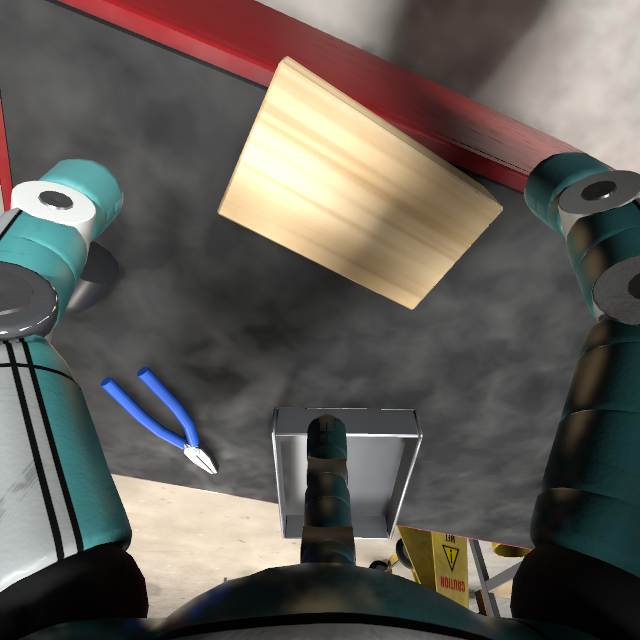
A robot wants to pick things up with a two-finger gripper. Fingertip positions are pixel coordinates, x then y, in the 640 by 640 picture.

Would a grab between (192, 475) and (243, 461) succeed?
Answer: No

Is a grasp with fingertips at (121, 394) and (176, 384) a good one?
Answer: No

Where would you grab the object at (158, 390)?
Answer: [[149, 435], [207, 413]]

